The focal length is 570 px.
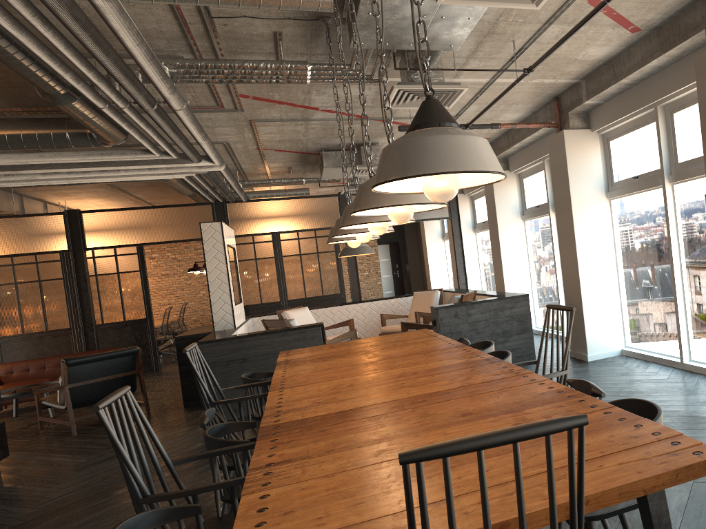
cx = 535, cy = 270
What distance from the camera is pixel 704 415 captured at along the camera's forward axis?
166 inches

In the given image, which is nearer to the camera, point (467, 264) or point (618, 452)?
point (618, 452)

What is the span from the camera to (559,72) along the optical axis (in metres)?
5.79

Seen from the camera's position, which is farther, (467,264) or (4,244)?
(467,264)

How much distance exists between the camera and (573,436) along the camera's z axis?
3.58 ft

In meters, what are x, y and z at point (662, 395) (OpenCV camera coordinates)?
(1.09, 1.06, 4.85)

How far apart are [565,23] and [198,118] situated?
158 inches

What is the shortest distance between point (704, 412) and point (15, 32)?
4.68 meters

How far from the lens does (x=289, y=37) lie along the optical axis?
4.20 meters

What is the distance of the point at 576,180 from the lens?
6.58 m

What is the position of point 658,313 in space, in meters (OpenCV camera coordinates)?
(1.32, 0.47, 6.16)

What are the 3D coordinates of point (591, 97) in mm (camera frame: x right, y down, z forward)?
(595, -1825, 6051)

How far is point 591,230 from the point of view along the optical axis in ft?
21.8

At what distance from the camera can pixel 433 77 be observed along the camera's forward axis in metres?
4.68

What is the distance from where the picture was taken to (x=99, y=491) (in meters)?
4.06

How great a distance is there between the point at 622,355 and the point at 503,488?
551 cm

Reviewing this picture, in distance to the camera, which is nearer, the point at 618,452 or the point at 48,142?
the point at 618,452

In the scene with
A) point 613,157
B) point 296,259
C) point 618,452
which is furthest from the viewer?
point 296,259

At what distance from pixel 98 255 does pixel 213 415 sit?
29.0 feet

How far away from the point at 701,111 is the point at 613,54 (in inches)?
56.7

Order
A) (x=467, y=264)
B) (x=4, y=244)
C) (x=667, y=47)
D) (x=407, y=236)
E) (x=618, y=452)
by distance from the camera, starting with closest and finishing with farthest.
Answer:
(x=618, y=452) < (x=667, y=47) < (x=4, y=244) < (x=467, y=264) < (x=407, y=236)

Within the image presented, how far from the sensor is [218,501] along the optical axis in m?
2.21

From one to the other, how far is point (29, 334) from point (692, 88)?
35.5 feet
